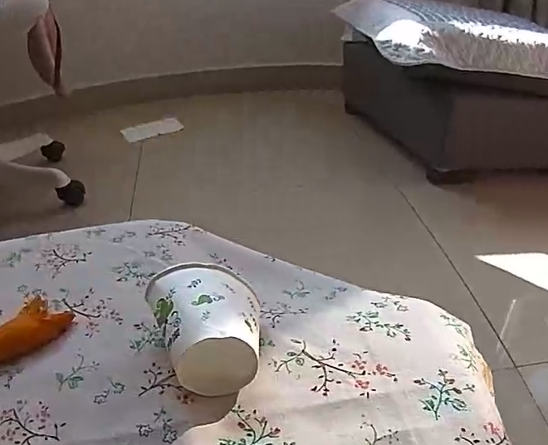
Measured from the camera, the closer of the tipped paper cup @ (212, 339) and the point at (59, 114) is the tipped paper cup @ (212, 339).
The camera sees the point at (428, 53) at a depth of 1.003 m.
In the real scene, the tipped paper cup @ (212, 339) and the point at (68, 226) are separated by 0.841 m, point to point.
The nearer to the camera, of the point at (300, 424) and the point at (141, 142), is the point at (300, 424).
From the viewpoint of this photo, the point at (517, 45) is 1.018 m away.
